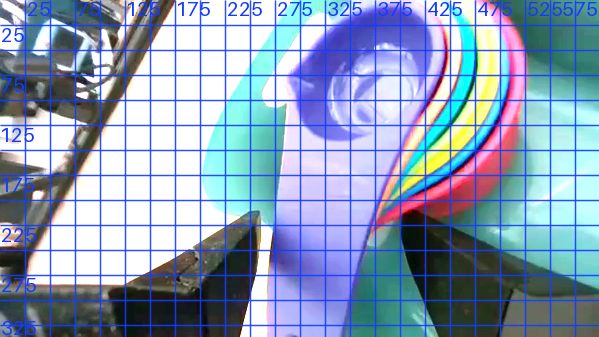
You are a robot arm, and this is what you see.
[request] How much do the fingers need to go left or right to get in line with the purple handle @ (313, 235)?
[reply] 6 millimeters to the left
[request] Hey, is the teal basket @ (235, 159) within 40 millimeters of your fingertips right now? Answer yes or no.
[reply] no
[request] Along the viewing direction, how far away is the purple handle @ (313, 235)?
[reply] around 93 millimeters
